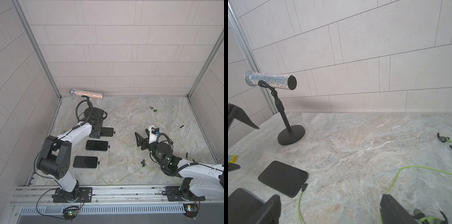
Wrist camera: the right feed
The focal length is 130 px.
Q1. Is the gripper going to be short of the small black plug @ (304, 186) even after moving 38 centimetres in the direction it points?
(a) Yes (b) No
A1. b

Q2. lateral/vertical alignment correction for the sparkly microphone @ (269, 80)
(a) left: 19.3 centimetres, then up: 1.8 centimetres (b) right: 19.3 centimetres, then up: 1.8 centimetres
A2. a

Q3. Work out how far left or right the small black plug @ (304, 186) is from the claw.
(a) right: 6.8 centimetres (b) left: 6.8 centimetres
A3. b

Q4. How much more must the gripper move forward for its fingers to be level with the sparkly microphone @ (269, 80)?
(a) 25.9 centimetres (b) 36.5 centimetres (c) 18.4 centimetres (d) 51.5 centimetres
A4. b

